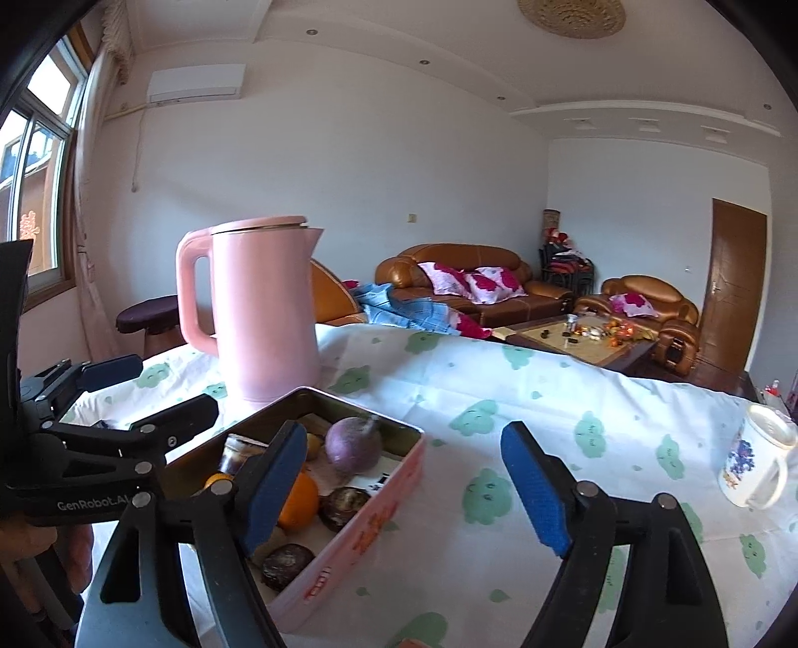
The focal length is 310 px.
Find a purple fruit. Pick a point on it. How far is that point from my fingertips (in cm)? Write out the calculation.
Where the fingertips would meet: at (405, 427), depth ≈ 12.9 cm
Purple fruit: at (353, 441), depth ≈ 24.6 cm
Ahead = object depth - fingertip depth = 24.6 - 12.9 = 11.7 cm
Right of the fingertips ≈ -4.3 cm
Down from the fingertips ≈ 4.6 cm
Straight-line distance = √(ahead² + right² + down²) = √(11.7² + (-4.3)² + 4.6²) = 13.3 cm
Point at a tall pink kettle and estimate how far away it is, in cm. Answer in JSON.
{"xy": [264, 345], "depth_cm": 33.3}
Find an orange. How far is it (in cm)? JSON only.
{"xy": [300, 507], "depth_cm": 18.3}
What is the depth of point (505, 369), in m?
0.383
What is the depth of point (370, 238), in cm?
268.0
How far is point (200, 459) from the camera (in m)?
0.208
